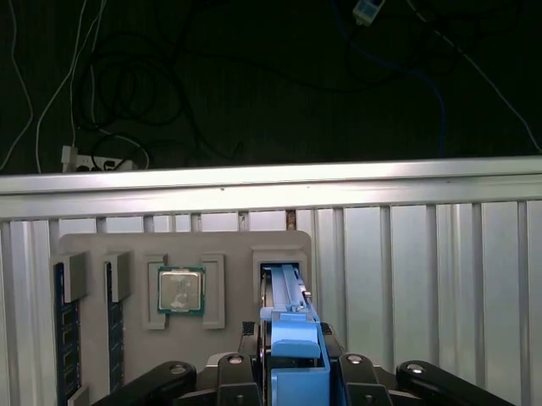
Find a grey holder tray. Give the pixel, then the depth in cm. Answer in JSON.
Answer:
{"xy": [228, 245], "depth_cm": 27.3}

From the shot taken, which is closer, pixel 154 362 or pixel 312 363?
pixel 312 363

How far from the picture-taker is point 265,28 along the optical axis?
3.588ft

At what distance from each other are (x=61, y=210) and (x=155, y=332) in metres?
0.129

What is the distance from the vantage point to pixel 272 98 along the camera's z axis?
110.0 centimetres

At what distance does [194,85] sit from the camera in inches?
43.18

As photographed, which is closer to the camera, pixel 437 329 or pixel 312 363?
pixel 312 363

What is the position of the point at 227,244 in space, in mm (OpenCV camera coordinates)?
(-36, 30, 273)

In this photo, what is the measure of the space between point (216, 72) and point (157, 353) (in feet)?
3.286

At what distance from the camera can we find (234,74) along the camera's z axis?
1097 millimetres

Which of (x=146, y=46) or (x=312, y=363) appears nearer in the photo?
(x=312, y=363)

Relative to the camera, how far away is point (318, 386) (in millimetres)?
109

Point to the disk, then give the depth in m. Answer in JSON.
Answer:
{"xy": [292, 334], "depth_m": 0.125}

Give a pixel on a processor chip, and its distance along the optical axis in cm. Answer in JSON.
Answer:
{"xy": [179, 289], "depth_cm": 26.1}

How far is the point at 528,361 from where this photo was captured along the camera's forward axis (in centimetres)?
28.9

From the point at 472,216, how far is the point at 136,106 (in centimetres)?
107.6

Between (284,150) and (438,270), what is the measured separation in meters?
0.858

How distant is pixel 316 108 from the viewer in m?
1.104

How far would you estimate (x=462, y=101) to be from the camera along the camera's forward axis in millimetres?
1114

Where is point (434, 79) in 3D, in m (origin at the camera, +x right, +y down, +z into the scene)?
(0.547, -0.430, 1.110)
